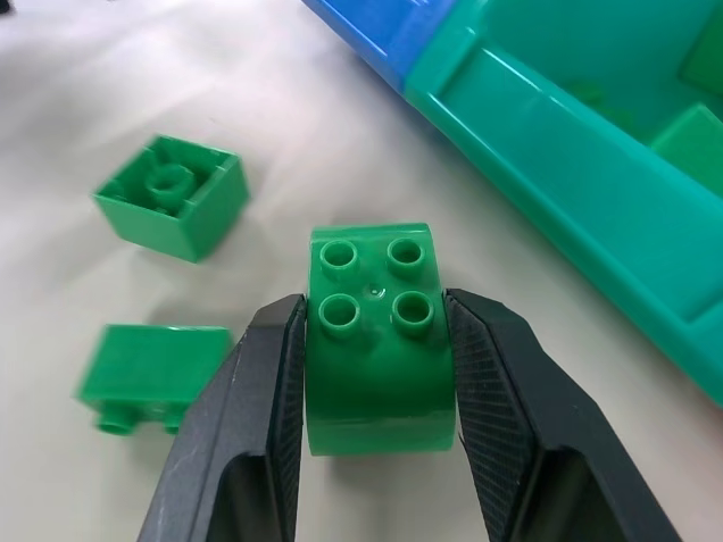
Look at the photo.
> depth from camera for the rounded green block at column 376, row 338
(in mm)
93 millimetres
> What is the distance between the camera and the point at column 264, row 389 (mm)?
65 millimetres
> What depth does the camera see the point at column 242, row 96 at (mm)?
190 millimetres
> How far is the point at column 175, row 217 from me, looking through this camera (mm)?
123 millimetres
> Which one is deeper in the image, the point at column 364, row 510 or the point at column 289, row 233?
the point at column 289, row 233
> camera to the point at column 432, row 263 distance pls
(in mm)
105 millimetres
